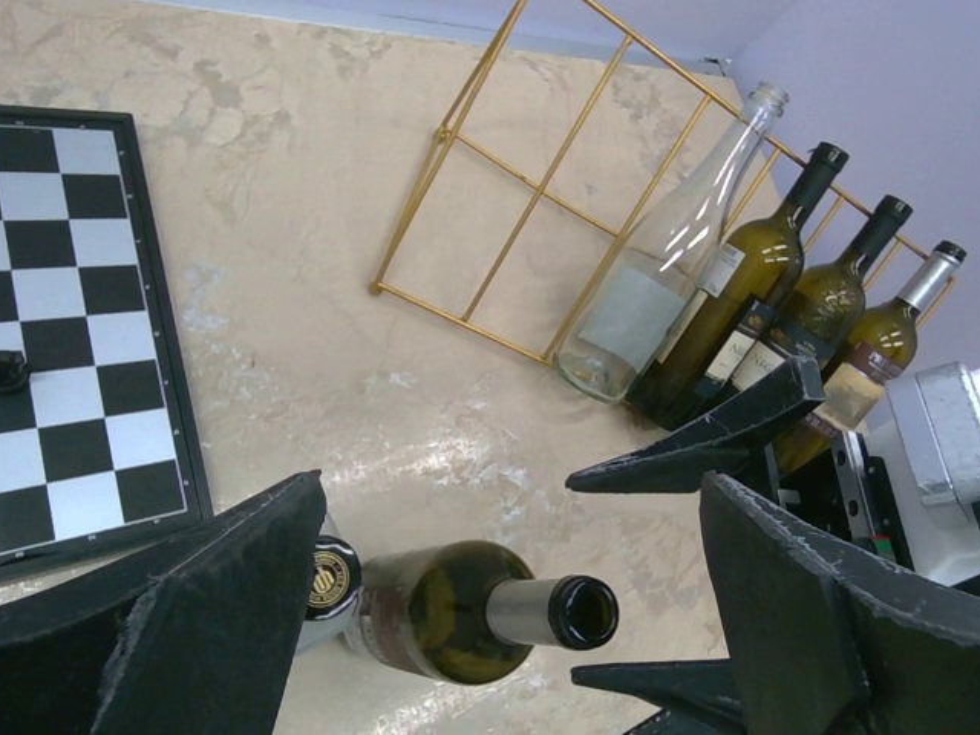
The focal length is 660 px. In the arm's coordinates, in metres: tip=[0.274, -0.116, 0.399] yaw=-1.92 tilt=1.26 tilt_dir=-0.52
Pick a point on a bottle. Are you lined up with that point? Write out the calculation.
Bottle: pixel (438, 613)
Spot straight below the gripper: (260, 580)
Gap right in the image ≈ 0.059 m
Gap up in the image ≈ -0.023 m
Image right, in the arm's axes = (cos(yaw), sin(yaw)) = (cos(-1.92), sin(-1.92)) = (-0.342, -0.940)
Image up, in the arm's axes = (-sin(yaw), cos(yaw)) = (0.940, -0.342)
Move = gap right · image right + gap up · image up = 0.059 · (-0.342, -0.940) + (-0.023) · (0.940, -0.342) = (-0.042, -0.048) m
Goal = tip + move = (0.274, -0.116) + (-0.042, -0.048) = (0.232, -0.164) m
Distance to move = √((-0.042)² + (-0.048)²) = 0.064 m
Lined up (within 0.02 m)? 0.064 ≥ 0.02, so no
